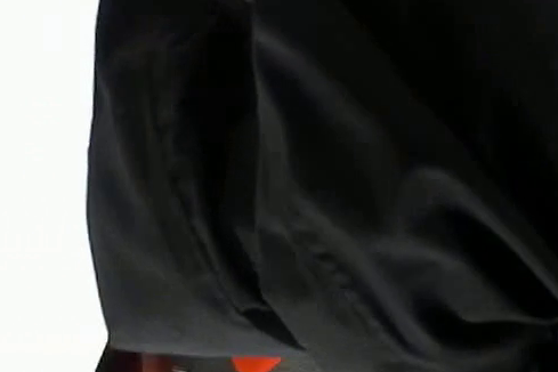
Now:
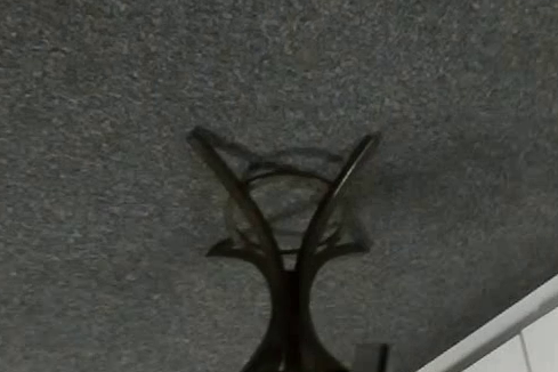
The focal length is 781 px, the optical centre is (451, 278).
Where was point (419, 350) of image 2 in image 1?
out of view
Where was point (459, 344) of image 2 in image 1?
out of view
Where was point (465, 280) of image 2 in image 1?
out of view
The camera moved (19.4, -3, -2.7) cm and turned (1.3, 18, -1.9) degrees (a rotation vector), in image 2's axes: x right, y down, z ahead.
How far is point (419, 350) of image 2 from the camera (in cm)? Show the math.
Match in image 1: out of view, so can't triangulate
Depth by eye ≈ 239.7 cm
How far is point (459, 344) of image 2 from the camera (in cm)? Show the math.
Match in image 1: out of view, so can't triangulate
Depth by eye ≈ 239.1 cm
